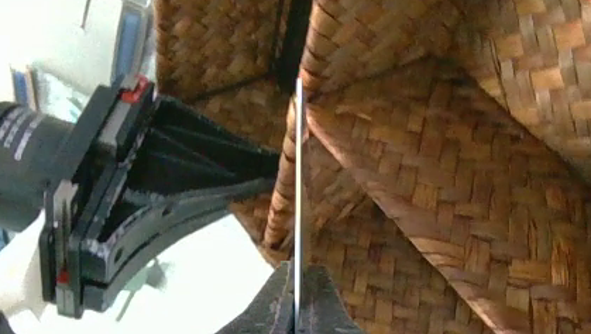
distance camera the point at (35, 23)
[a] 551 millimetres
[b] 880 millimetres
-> a
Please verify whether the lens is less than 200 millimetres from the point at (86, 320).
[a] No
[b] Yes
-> a
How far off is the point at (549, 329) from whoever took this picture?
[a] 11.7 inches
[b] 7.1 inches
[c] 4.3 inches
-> b
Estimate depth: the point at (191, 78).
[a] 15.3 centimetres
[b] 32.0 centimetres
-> b
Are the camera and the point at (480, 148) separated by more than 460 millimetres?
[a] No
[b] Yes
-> a
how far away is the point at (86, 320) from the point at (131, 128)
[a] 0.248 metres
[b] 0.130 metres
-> a
